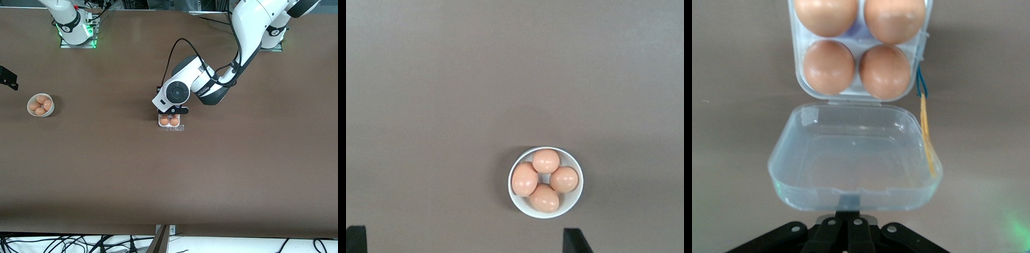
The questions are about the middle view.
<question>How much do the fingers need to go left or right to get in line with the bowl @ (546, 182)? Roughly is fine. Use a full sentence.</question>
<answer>The left-right offset of the bowl @ (546, 182) with respect to the end effector is 11 centimeters to the right.</answer>
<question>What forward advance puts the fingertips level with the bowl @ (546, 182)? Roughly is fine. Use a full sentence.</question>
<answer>Looking down the gripper's axis, the fingertips are behind the bowl @ (546, 182) by 38 centimeters.</answer>
